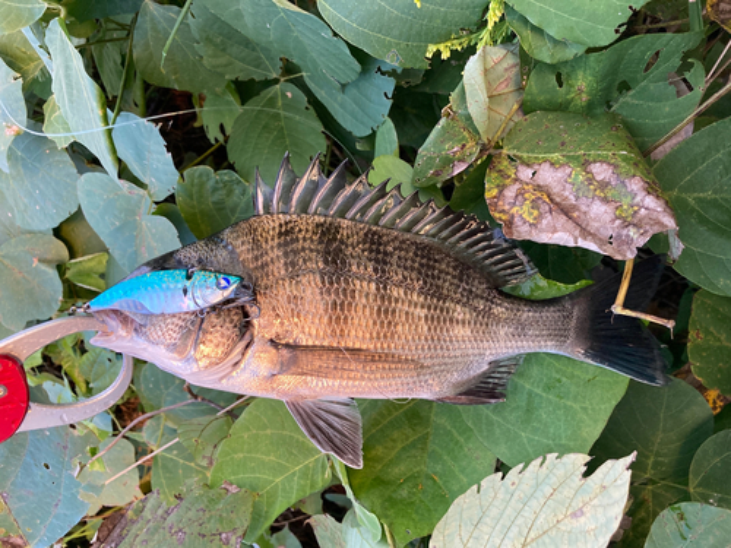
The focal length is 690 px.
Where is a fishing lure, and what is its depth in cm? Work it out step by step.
Pixel: (170, 292)
Endpoints: (82, 307), (246, 285)
Size in pixels = √((246 - 82)² + (307 - 285)²) = 165 px
True size ≈ 8.2 cm
Distance from the camera = focal length × true size / size in pixels = 690 × 8.2 / 165 = 34.3 cm
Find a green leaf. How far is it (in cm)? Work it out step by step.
Pixel: (576, 186)
Endpoints: (493, 158), (674, 218)
Size in pixels = √((674 - 493)² + (218 - 158)²) = 191 px
True size ≈ 10.1 cm
Distance from the camera = focal length × true size / size in pixels = 690 × 10.1 / 191 = 36.5 cm
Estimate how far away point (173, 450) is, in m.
0.490
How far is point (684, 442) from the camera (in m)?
0.430
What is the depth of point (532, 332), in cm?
39.1
